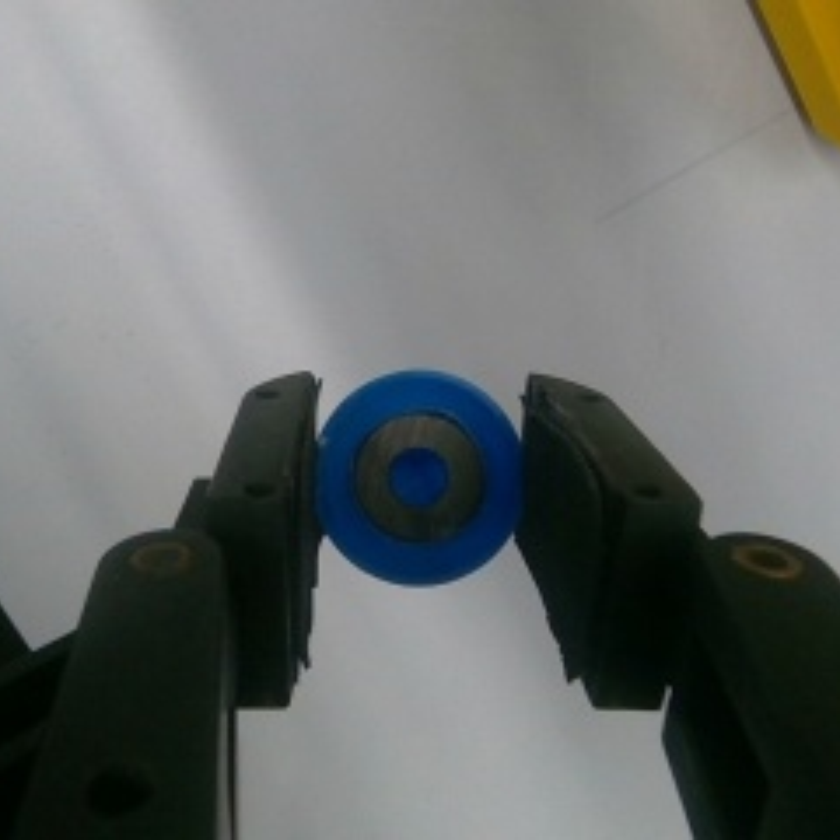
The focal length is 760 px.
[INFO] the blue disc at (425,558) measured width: 2.4cm
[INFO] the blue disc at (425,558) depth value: 8.8cm
